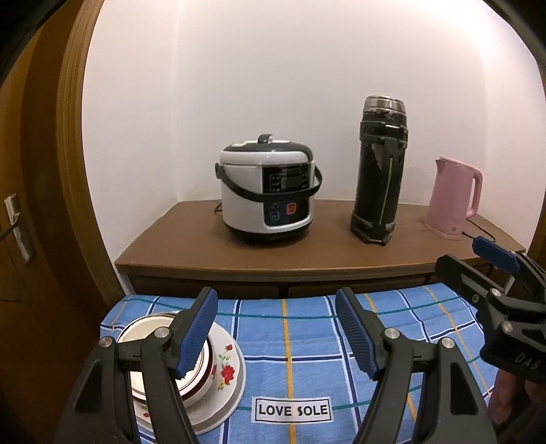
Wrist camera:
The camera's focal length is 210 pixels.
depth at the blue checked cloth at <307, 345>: 27.3 centimetres
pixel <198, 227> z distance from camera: 51.9 centimetres
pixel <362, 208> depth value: 44.9 centimetres
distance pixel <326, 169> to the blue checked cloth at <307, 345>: 57.7 centimetres
